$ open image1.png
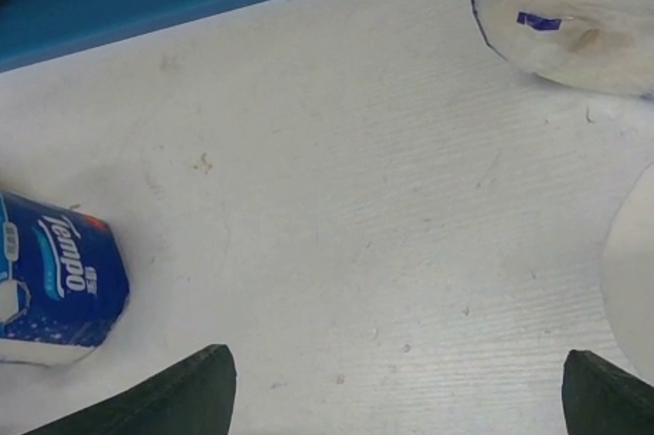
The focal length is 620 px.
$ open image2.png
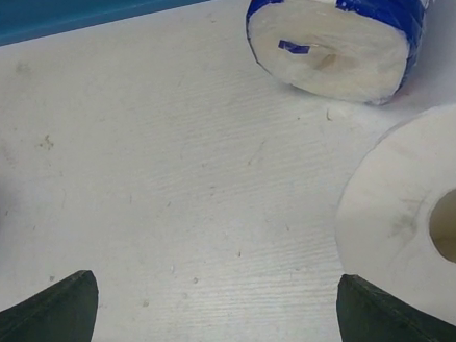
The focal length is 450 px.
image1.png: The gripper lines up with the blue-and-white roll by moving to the right.
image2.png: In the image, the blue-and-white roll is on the right.
